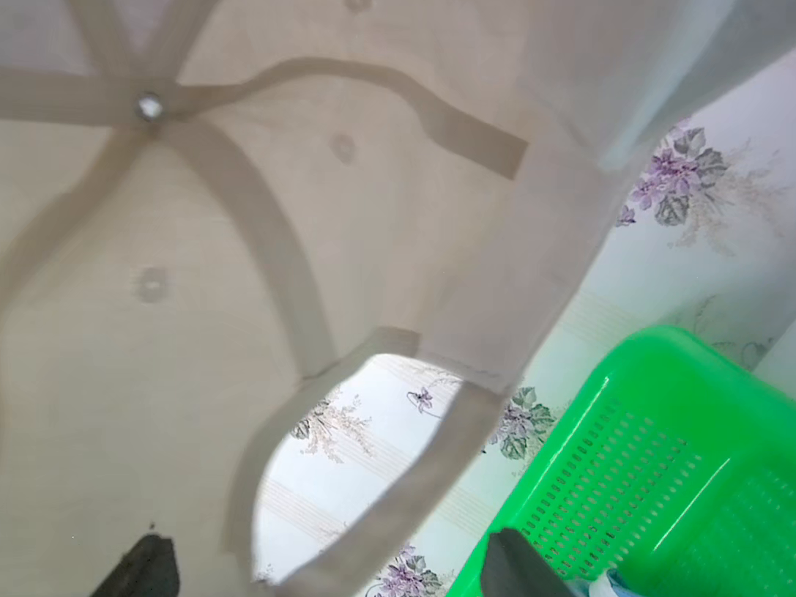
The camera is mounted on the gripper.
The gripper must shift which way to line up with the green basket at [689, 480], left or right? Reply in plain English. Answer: The answer is right.
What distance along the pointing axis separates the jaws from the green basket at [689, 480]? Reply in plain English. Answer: The green basket at [689, 480] is 189 mm ahead.
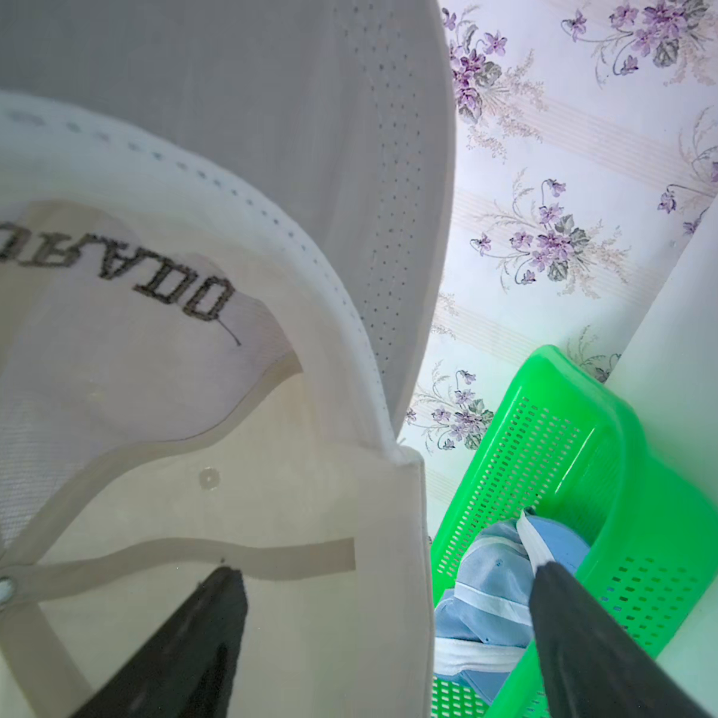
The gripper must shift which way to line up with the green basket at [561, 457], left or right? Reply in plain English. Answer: The answer is right.
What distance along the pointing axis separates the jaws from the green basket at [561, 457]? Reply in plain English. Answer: The green basket at [561, 457] is 292 mm ahead.
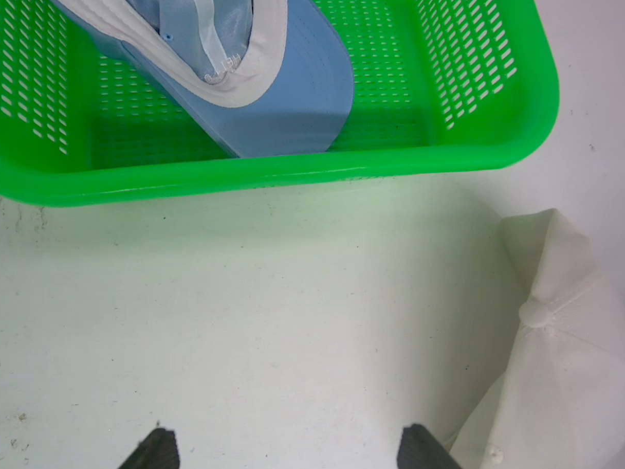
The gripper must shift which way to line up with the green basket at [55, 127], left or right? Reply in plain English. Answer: The answer is left.
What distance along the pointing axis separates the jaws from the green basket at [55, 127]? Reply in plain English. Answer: The green basket at [55, 127] is 197 mm ahead.
